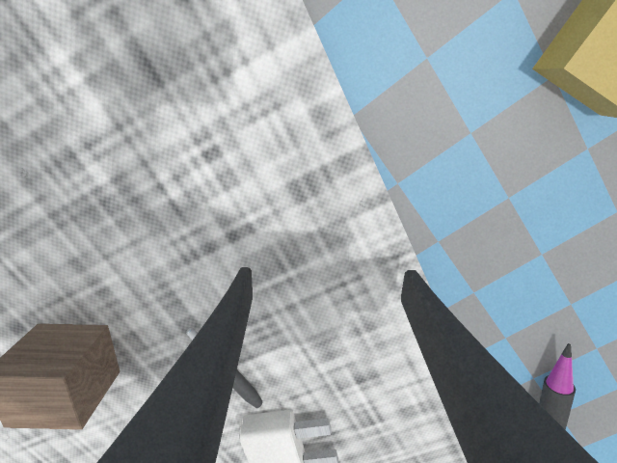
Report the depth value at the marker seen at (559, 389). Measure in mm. The marker seen at (559, 389) has a depth from the camera of 155 mm.
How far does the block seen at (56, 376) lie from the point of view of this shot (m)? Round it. The block seen at (56, 376) lies at roughly 0.13 m from the camera.
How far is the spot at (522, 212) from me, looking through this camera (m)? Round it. The camera sees the spot at (522, 212) at a depth of 0.13 m.
